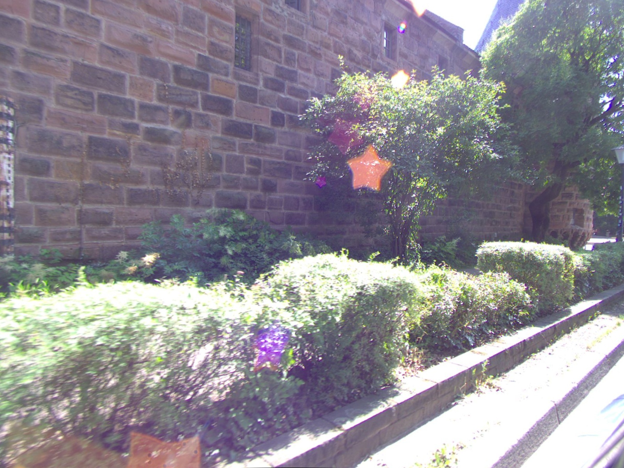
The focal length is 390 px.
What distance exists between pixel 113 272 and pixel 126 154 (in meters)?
2.52

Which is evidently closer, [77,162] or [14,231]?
[14,231]

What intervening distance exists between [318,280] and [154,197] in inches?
149

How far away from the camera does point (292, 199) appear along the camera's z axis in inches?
420

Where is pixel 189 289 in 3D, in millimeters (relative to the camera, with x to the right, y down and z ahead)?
(-2079, 910, 6466)

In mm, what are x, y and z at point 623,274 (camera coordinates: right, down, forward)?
(6426, 806, 8373)

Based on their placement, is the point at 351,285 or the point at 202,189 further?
the point at 202,189

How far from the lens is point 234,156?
30.6 ft

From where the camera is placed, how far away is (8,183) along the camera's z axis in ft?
20.1

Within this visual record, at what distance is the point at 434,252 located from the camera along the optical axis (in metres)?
13.2

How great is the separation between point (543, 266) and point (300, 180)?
666cm

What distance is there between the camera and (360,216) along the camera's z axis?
1276 centimetres

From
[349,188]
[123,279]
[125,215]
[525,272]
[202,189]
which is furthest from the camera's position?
[349,188]

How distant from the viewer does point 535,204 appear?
1939cm

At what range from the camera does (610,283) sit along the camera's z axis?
25.9 ft

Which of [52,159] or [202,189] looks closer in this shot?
[52,159]

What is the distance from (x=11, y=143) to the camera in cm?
618

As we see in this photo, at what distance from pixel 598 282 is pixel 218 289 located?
22.3 ft

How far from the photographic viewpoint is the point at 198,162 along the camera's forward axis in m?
8.66

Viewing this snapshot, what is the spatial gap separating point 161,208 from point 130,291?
2.75 meters

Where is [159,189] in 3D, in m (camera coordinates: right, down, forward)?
(-3.24, -0.90, 8.05)

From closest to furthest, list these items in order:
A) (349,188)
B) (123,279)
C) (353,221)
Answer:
(123,279) < (349,188) < (353,221)

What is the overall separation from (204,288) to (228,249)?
1403 mm
